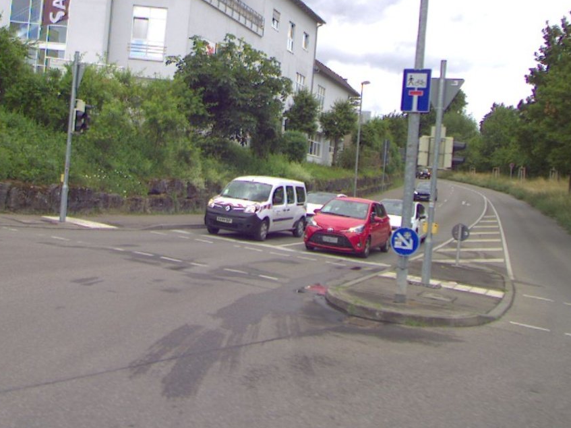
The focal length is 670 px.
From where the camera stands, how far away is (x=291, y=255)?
55.1 ft

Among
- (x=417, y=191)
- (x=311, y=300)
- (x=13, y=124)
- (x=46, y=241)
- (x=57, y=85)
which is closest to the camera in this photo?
(x=311, y=300)

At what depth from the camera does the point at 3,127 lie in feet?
63.6

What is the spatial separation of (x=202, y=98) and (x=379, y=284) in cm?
1866

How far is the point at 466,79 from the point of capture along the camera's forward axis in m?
13.5

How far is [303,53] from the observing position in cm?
5505

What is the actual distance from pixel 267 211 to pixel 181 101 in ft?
33.7

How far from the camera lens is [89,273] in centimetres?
963

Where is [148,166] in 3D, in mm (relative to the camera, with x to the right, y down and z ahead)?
(-4871, -1622, 23167)

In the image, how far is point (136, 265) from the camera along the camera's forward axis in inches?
447

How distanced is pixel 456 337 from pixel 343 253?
976 cm

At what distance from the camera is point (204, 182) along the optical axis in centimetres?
2544

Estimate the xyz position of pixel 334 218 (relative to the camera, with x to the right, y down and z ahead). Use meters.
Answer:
(1.26, 0.10, 18.34)

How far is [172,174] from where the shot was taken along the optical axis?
80.3 feet

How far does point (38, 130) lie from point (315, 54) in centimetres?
4029

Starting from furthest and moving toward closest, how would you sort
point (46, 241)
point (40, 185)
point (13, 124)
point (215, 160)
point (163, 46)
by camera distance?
point (163, 46), point (215, 160), point (13, 124), point (40, 185), point (46, 241)

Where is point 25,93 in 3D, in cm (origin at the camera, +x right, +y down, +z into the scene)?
(-852, -380, 2077)

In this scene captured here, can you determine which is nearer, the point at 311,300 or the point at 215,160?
the point at 311,300

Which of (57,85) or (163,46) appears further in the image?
(163,46)

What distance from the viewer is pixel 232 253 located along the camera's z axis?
1521cm

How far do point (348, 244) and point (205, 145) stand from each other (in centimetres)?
1441

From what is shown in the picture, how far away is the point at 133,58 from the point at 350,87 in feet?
121
